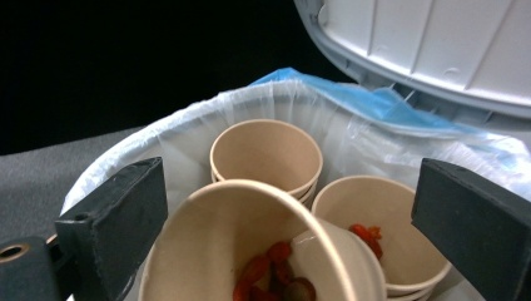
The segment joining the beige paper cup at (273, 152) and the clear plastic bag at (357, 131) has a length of 0.065 m.
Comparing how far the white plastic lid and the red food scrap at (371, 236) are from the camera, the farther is the red food scrap.
